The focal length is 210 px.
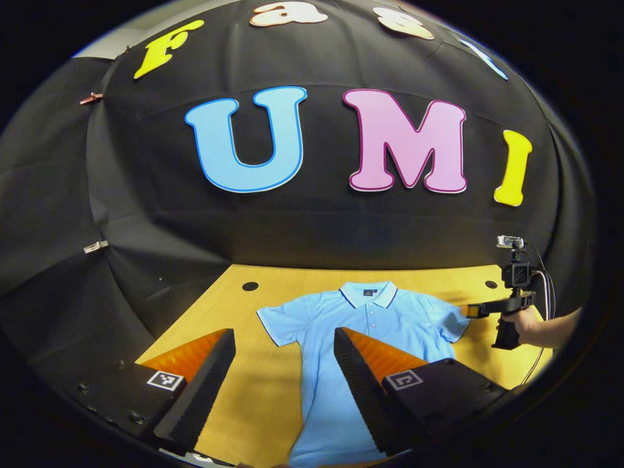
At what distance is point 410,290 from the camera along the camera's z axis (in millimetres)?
564

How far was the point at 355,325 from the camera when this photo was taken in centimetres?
44.2

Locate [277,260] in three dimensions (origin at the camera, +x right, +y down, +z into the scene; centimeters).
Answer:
(-11.3, 10.0, 68.1)

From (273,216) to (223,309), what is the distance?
329mm

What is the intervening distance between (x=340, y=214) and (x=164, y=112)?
2.154ft

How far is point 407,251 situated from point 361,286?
7.90 inches

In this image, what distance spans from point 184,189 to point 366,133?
546mm

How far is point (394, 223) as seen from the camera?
0.575 meters

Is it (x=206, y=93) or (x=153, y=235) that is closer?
(x=206, y=93)

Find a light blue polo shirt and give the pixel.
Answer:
(363,331)

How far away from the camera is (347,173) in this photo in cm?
50.5

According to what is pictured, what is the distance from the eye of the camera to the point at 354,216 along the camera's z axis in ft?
1.886

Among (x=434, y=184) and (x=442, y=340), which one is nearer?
(x=442, y=340)

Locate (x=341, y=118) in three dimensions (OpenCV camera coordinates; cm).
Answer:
(8.1, -31.6, 43.1)

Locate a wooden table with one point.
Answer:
(259, 402)

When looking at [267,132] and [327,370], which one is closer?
[327,370]

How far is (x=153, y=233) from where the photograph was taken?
0.584 meters

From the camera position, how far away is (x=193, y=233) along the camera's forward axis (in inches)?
24.30

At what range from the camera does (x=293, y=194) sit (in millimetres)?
547
